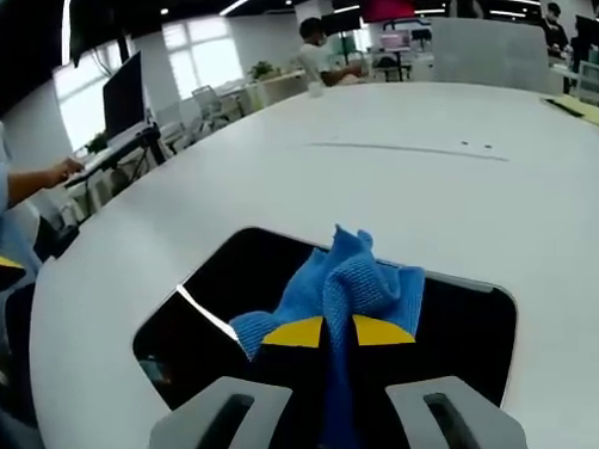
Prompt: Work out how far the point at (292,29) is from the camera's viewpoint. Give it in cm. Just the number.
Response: 522.4

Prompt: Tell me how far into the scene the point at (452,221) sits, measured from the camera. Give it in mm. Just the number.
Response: 175

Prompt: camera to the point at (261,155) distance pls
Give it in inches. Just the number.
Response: 16.5

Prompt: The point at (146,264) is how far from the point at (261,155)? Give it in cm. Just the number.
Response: 26.3

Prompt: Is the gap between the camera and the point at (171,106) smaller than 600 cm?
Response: yes

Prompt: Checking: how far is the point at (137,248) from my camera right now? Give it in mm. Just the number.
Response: 283

